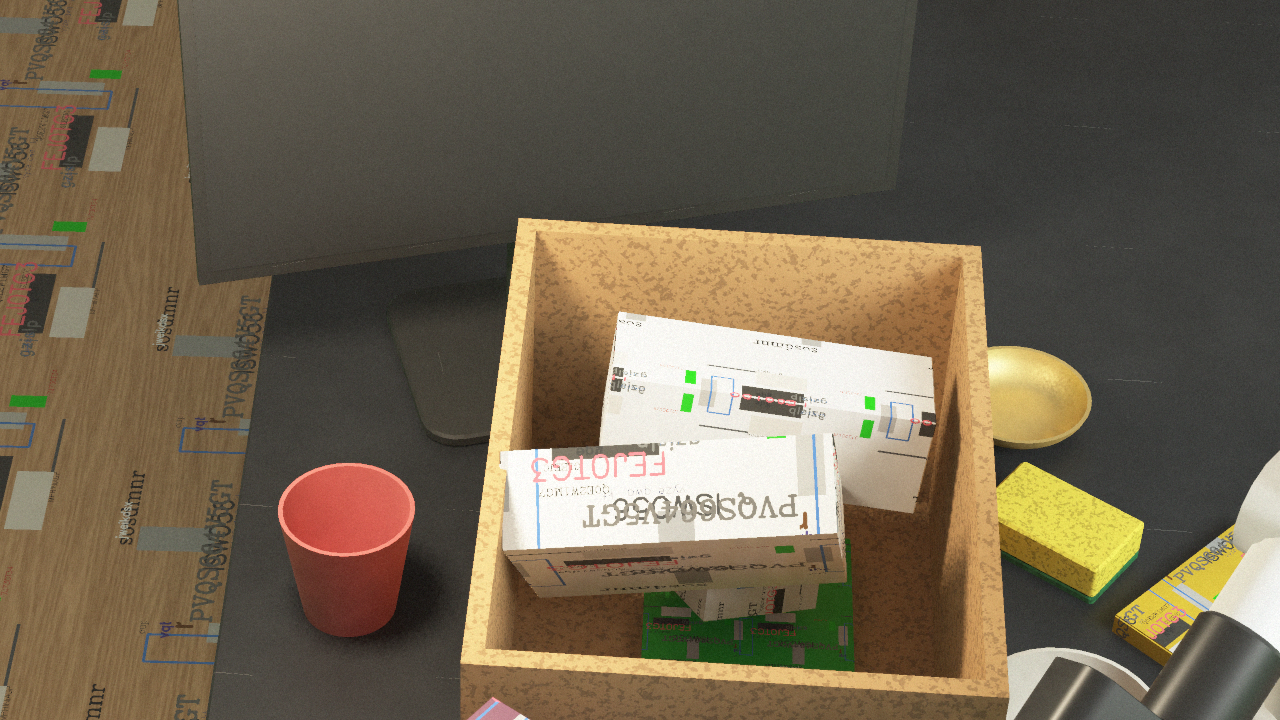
1. What's the depth to the cup located at (347, 525)? (in meters) Leave out the unit.
2.0
2. Please give distance of the monitor located at (515, 137) from the box located at (775, 398). (in meters) Leave out the unit.
0.3
3. Depth reading at the monitor located at (515, 137)? (in meters) Leave out the unit.
2.0
4. Give the depth of the spot at (955, 11) relative to the camera. (in meters) Leave out the unit.
2.5
5. Guess how far the box located at (775, 398) is from the lens. (in meters) Leave out the unit.
1.8
6. Tell me the distance from the viewpoint to the spot at (839, 403). (in meters) Leave out the unit.
1.8
